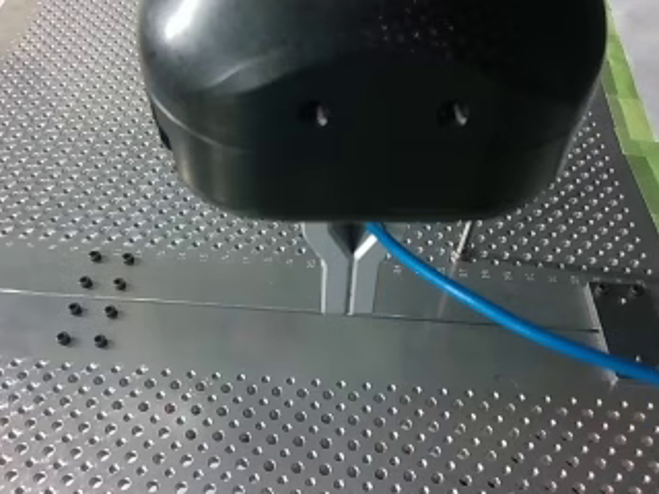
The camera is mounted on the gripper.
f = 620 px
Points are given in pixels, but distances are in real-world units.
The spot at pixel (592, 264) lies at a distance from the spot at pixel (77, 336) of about 18.2 inches.
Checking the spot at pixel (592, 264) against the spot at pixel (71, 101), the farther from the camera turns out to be the spot at pixel (71, 101).
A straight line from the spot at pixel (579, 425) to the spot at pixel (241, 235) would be 13.0 inches long.
